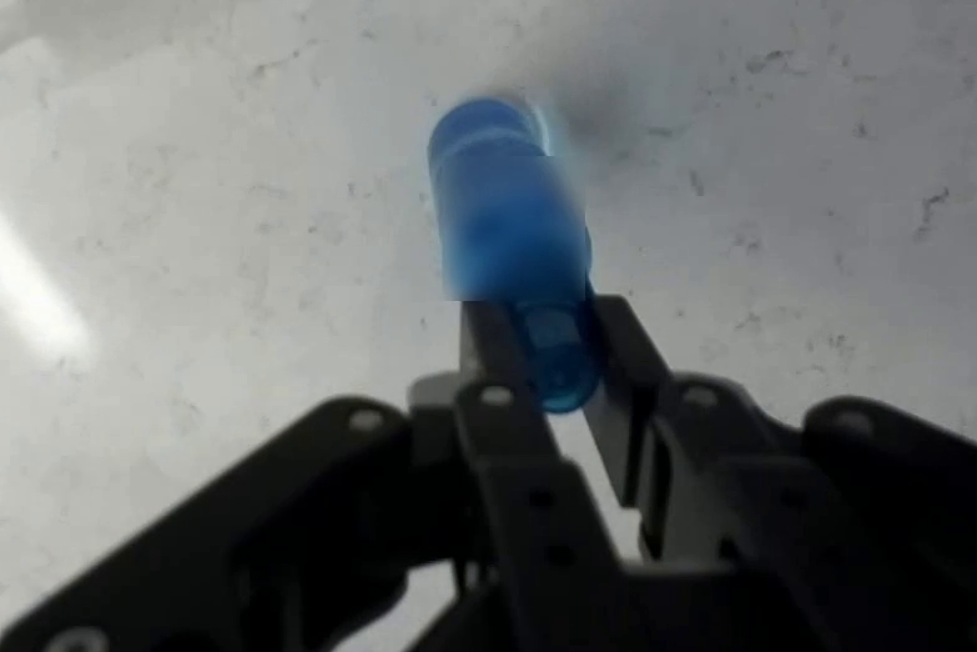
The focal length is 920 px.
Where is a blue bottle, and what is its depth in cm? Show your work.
Pixel: (510, 220)
Edges: (445, 267), (589, 245)
Apparent span = √((589 − 445)² + (267 − 245)²) = 146 px
Physical span ≈ 2.9 cm
Distance from the camera = focal length × physical span ÷ apparent span = 920 × 2.9 ÷ 146 = 18.3 cm
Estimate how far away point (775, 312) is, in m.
0.292
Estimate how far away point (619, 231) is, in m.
0.280
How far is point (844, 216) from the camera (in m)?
0.281
